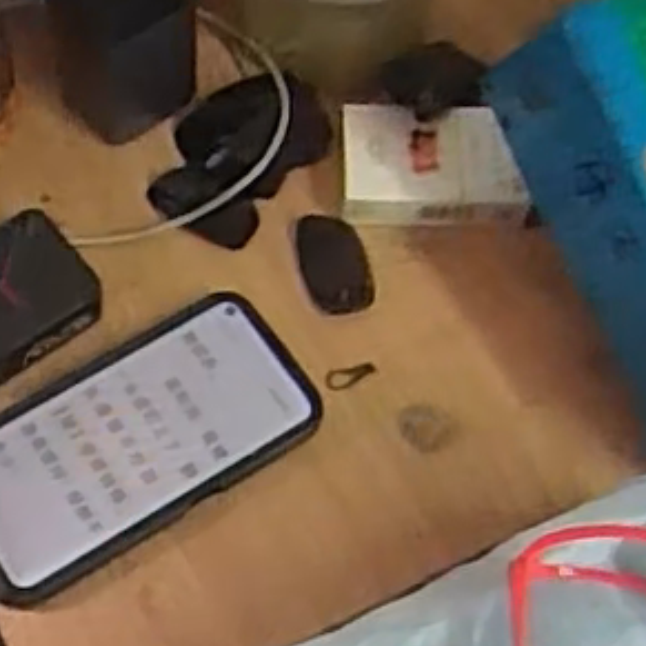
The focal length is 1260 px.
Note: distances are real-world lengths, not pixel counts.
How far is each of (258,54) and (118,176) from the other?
0.097 m

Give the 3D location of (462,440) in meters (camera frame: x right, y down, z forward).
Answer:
(0.063, 0.054, 0.574)

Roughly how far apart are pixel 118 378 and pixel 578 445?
0.207m

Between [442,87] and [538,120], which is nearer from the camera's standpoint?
[538,120]

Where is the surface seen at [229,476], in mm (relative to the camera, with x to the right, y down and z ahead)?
(-40, 67, 544)

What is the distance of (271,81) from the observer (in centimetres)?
65.4

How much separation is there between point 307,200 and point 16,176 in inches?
5.67

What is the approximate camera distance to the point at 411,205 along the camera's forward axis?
615mm

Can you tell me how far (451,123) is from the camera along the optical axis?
2.072 ft

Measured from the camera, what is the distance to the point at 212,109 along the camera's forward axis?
644mm

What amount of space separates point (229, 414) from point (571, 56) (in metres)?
0.204

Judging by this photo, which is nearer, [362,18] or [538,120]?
[538,120]

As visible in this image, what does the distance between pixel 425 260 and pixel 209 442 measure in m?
0.147

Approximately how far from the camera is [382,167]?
24.04 inches

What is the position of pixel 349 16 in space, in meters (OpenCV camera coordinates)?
(0.012, -0.148, 0.630)

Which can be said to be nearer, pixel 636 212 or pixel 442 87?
pixel 636 212

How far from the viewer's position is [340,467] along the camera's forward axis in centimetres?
56.3

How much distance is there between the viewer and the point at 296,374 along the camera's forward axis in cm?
57.6

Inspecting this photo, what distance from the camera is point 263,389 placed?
0.563 m

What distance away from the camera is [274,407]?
55.8cm

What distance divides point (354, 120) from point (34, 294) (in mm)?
176
